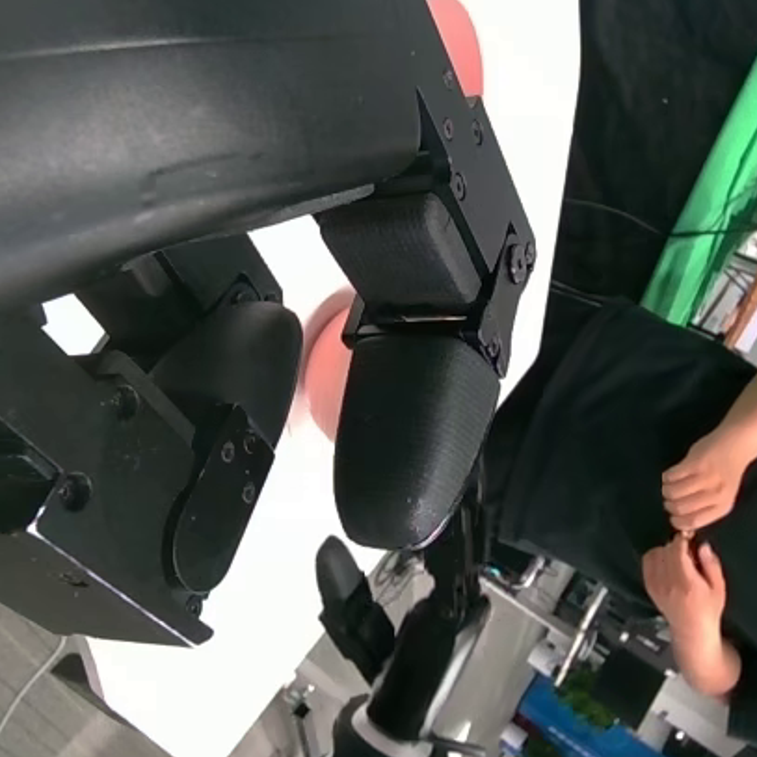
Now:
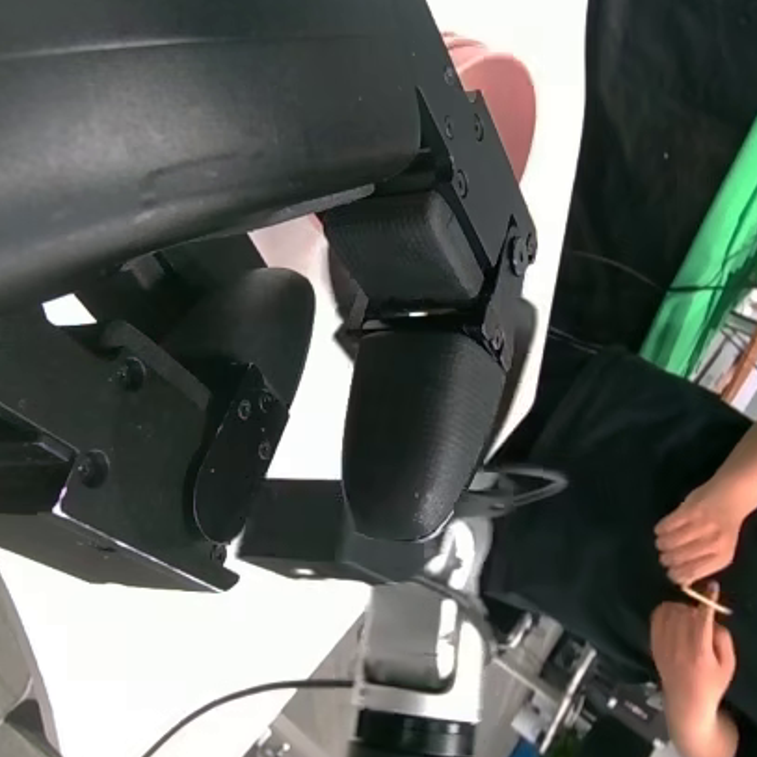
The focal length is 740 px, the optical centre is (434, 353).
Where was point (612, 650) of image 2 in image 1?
[623, 589]
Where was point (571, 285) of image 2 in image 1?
[573, 234]
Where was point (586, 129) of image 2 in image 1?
[584, 76]
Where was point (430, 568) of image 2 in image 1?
hidden
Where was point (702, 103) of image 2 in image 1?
[700, 46]
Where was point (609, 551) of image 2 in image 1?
[615, 495]
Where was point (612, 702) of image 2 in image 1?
[625, 636]
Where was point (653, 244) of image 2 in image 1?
[654, 191]
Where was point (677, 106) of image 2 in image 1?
[675, 50]
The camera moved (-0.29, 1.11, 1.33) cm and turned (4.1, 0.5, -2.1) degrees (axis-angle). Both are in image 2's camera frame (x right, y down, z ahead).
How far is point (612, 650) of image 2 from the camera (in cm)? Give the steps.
Match in image 1: (623, 589)
Lens distortion: small
Without the rotation = (623, 589) rotated by (-4.1, -0.5, 2.1) degrees = (611, 655)
Disparity in y = 655 − 650 = 5 px, too small to triangulate
Estimated depth ≈ 96.3 cm
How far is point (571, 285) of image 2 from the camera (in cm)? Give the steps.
Match in image 1: (573, 234)
Lens distortion: small
Without the rotation = (573, 234) rotated by (-4.1, -0.5, 2.1) degrees = (568, 293)
Disparity in y = 293 − 285 = 8 px, too small to triangulate
Estimated depth ≈ 113.4 cm
